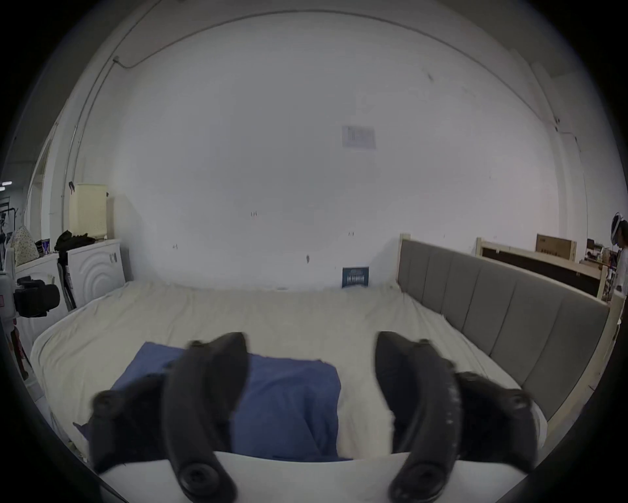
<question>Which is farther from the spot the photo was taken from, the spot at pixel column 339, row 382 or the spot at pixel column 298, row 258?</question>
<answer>the spot at pixel column 298, row 258</answer>
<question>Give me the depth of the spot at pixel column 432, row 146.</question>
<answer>105.3 centimeters</answer>
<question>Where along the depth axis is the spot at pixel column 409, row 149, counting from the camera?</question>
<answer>106.0 centimeters</answer>
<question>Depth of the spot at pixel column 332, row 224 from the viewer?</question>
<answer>113.4 centimeters</answer>
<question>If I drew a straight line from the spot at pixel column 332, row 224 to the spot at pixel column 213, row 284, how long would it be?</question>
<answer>90.4 centimeters</answer>
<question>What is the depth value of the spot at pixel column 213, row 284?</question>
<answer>115.9 centimeters</answer>
